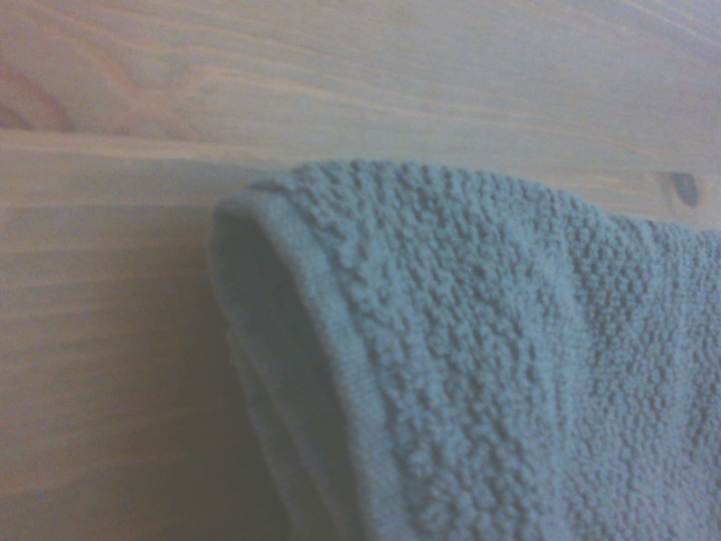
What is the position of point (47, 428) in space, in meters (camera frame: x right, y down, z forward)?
(-0.046, 0.022, 0.102)

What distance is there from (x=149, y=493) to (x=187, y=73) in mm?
73

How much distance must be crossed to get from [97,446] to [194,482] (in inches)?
0.72

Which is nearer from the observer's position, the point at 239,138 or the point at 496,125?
the point at 239,138

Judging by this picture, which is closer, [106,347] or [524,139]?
[106,347]

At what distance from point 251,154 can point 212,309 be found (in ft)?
0.103

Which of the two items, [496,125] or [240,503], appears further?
[496,125]

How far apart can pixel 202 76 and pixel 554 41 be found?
134 millimetres

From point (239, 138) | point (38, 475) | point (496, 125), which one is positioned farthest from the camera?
point (496, 125)

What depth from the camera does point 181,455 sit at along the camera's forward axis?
0.115 m

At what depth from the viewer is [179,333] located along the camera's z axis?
4.62 inches

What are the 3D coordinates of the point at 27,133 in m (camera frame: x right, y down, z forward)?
(-0.050, -0.022, 0.104)

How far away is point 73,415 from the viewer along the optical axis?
0.104 metres

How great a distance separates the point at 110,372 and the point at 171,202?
0.031 m

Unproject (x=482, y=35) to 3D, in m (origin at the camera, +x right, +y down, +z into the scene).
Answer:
(0.035, -0.067, 0.190)

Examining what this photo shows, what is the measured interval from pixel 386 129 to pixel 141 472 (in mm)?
92

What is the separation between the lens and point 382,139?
0.157 m

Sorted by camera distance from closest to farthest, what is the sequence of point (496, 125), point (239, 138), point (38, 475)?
point (38, 475) → point (239, 138) → point (496, 125)

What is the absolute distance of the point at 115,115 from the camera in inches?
4.47

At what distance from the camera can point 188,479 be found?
11.6 centimetres

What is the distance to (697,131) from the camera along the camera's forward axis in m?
0.293

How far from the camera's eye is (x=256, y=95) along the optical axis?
0.439ft

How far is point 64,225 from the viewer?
0.106 metres
